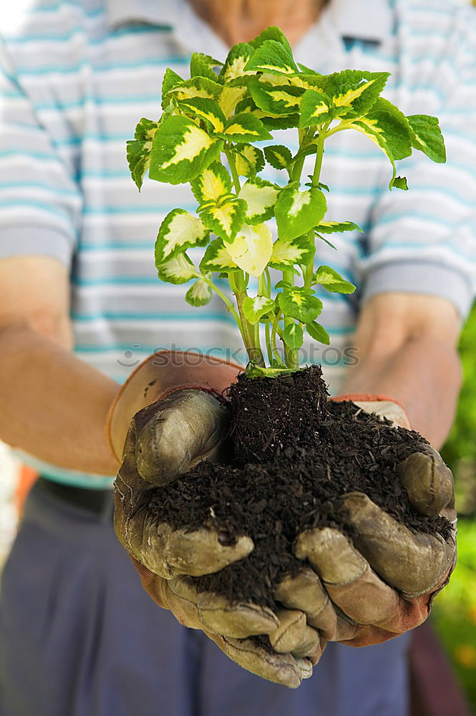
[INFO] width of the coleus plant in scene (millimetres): 187
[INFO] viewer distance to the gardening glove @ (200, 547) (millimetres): 534
